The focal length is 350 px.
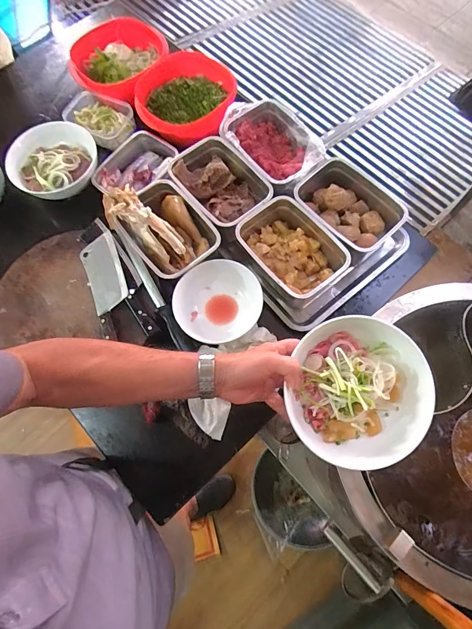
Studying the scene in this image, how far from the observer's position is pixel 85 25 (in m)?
0.95

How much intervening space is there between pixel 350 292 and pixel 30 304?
64.6 cm

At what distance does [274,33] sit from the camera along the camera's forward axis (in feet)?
6.53

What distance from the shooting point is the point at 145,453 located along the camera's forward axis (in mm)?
655

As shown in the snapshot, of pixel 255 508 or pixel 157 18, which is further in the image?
pixel 157 18

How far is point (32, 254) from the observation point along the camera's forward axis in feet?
2.53

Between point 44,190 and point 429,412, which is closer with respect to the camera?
point 429,412

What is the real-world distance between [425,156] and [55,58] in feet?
5.58

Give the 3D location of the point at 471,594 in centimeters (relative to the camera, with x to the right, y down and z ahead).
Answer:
(32.9, 39.2, 44.4)

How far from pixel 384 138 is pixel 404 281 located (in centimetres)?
149.2

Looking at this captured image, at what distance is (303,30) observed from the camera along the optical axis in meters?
2.00

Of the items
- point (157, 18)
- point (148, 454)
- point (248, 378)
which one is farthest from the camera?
point (157, 18)

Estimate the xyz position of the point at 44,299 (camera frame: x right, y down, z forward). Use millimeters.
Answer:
(-378, -27, 725)

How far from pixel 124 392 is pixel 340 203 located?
0.57 meters

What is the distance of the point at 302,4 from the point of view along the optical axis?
1999 mm

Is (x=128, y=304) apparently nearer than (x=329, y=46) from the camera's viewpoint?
Yes

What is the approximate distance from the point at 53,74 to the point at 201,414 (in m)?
0.94

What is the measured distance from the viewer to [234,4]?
1.97 m

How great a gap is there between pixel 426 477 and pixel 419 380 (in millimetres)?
330

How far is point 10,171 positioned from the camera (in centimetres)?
81.9

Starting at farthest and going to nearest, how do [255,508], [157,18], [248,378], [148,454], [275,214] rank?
1. [157,18]
2. [255,508]
3. [275,214]
4. [148,454]
5. [248,378]

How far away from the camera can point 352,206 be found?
29.61 inches

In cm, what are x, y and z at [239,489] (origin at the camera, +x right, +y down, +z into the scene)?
(1.4, 64.2, 124.0)
